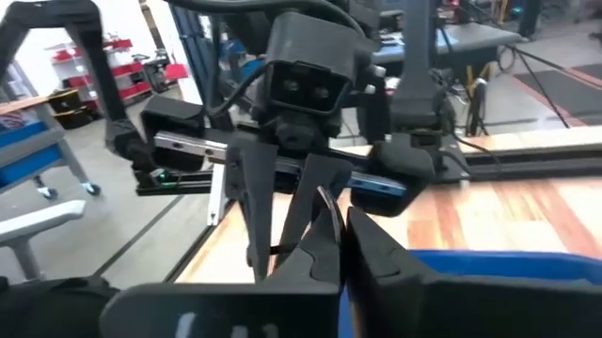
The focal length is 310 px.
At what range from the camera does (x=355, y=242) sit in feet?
0.267

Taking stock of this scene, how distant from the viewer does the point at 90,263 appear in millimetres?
1821

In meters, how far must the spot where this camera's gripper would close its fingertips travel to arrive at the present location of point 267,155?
0.086

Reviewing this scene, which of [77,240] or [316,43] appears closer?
[316,43]

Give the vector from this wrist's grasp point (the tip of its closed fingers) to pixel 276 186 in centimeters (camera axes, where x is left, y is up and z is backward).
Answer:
(3.0, 0.8, -9.6)

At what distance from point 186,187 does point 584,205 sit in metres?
0.698

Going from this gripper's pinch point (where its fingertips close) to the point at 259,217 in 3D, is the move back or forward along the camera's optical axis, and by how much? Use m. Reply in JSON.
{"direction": "forward", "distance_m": 0.060}

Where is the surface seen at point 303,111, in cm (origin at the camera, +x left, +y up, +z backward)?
(0.1, 3.8, -19.3)

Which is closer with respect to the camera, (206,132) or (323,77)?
(323,77)

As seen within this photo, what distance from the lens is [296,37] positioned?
0.543 feet

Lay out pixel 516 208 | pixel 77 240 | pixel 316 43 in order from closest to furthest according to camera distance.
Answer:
1. pixel 316 43
2. pixel 516 208
3. pixel 77 240

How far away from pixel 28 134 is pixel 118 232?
138.4cm

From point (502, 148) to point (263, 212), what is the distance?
22.40 inches

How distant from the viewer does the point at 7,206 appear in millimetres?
2806

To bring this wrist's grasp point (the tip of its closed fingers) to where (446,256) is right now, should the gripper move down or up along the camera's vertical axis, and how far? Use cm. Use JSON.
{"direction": "down", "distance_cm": 8.1}

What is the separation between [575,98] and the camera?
272.5 cm

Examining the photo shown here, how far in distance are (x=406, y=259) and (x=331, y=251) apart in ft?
0.055

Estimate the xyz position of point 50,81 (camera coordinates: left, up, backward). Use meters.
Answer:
(3.388, 1.195, -3.988)

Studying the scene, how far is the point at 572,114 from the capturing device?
2.467 metres

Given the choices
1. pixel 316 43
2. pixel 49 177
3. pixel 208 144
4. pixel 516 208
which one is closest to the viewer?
pixel 316 43

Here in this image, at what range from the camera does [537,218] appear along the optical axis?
40.4cm

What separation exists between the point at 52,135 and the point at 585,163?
3.461m

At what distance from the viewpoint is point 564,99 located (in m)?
2.732

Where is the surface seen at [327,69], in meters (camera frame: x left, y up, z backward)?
(-0.012, 0.055, -0.164)

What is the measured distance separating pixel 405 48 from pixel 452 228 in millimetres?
271

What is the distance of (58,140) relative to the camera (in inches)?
106.76

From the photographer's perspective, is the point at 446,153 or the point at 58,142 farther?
the point at 58,142
